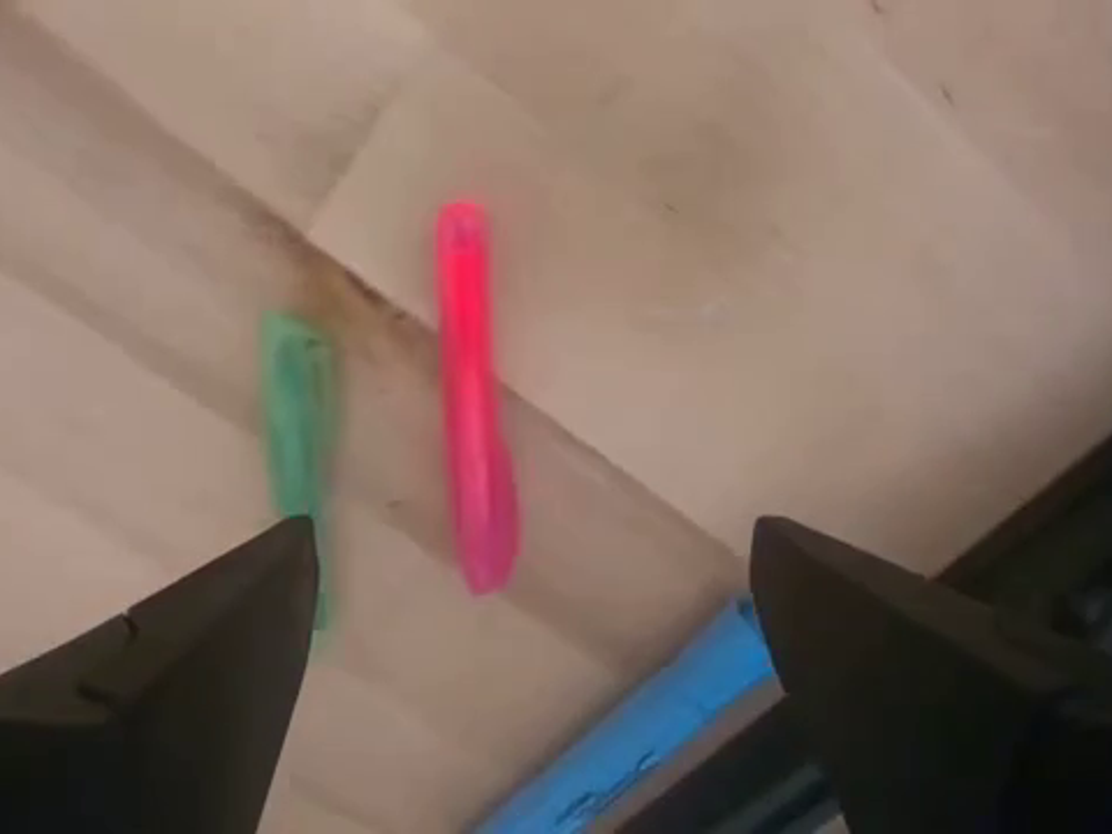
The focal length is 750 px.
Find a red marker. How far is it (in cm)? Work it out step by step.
Location: (473, 399)
Opposite edges: (452, 204), (493, 589)
Span in the image = sqrt((493 - 452)**2 + (589 - 204)**2) = 387 px
True span ~ 9.0 cm
Distance = focal length * true span / span in the image = 750 * 9.0 / 387 = 17.4 cm
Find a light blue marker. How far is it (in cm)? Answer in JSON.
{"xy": [626, 719], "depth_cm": 18.9}
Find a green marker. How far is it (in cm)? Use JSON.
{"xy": [297, 452], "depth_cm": 16.9}
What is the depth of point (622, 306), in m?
0.15
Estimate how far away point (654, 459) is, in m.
0.17
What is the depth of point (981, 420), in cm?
16.1
